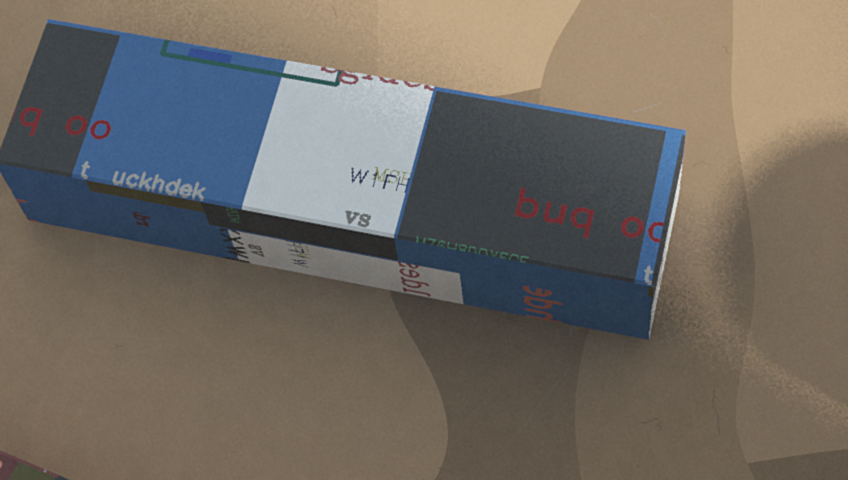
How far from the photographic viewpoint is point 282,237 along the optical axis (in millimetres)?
526

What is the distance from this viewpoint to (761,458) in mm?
515

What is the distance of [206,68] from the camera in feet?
1.753

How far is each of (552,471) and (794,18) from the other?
15.6cm

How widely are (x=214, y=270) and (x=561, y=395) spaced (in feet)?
0.341

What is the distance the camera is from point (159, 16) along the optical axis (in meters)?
0.586

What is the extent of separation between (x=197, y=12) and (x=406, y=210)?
0.115m

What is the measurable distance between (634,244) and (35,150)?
162 mm

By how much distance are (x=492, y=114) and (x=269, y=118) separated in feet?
0.197

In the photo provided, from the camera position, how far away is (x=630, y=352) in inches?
20.87

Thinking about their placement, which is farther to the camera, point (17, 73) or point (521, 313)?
point (17, 73)

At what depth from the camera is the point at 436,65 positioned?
0.573 meters

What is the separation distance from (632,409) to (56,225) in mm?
171

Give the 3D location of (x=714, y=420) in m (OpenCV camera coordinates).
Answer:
(0.077, 0.048, 0.520)

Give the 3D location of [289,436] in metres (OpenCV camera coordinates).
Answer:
(-0.036, 0.053, 0.526)

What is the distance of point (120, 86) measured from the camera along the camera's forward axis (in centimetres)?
53.4

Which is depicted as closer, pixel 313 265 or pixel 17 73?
pixel 313 265

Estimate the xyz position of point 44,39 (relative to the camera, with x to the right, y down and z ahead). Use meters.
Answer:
(-0.105, -0.055, 0.542)

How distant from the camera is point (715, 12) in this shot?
1.882 ft

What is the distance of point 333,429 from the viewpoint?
0.526 metres
